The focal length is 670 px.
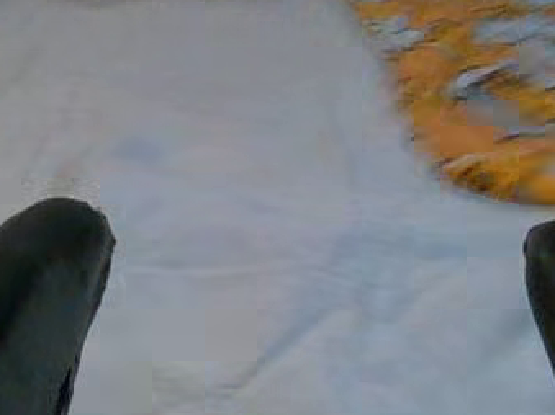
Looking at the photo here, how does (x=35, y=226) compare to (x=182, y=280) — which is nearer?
(x=35, y=226)

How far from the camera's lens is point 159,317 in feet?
1.273

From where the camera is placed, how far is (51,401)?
82 millimetres

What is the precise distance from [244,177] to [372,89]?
10.29 inches

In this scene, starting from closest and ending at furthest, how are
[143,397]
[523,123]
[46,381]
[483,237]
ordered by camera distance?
[46,381], [143,397], [483,237], [523,123]

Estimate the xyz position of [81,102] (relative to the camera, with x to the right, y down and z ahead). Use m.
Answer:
(-0.211, -0.112, 0.711)

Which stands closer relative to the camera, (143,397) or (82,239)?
(82,239)

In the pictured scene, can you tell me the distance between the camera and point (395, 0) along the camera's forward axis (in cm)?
110.9

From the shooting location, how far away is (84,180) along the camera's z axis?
1.798 ft

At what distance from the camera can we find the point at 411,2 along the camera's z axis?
1.095 metres

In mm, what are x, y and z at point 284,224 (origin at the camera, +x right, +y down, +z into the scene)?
(4, 13, 480)

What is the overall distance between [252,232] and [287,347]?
0.349 ft

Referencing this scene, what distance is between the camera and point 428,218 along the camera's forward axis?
1.653ft

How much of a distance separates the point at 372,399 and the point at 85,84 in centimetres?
54.3

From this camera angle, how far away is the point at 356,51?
883mm

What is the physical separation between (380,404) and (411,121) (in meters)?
0.370

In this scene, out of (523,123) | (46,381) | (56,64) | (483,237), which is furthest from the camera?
(56,64)

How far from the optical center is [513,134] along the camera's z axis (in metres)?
0.627

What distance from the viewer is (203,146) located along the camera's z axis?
0.614 meters

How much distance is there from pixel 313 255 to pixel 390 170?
0.163 meters

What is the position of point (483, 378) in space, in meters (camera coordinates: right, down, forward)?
(0.110, 0.092, 0.367)

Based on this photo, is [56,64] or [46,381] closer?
[46,381]

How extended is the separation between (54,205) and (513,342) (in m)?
0.344
